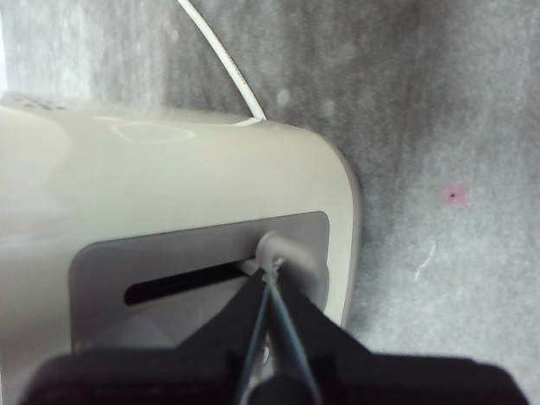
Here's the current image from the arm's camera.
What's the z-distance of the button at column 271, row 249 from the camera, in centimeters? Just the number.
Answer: 13.6
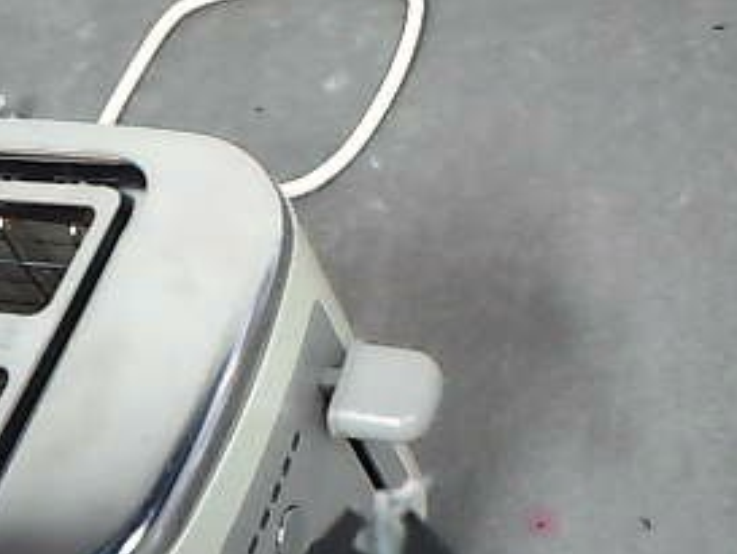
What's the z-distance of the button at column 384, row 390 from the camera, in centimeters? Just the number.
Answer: 32.4
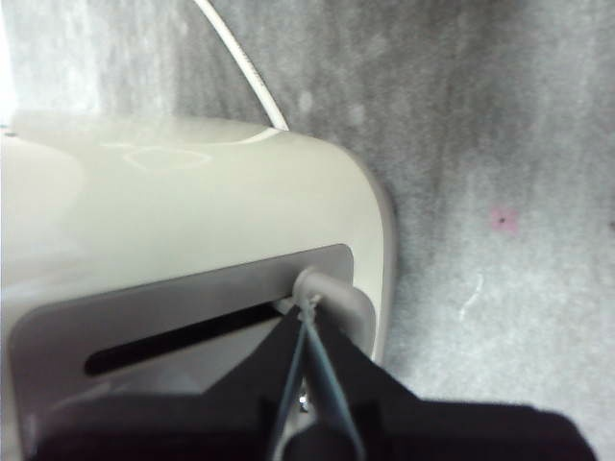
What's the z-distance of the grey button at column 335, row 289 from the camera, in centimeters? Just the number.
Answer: 13.3
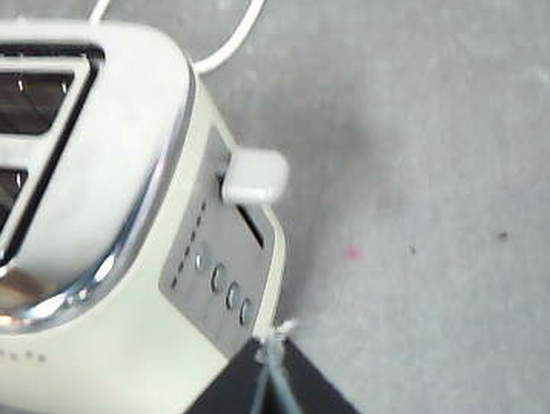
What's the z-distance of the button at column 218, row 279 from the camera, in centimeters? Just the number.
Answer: 32.3
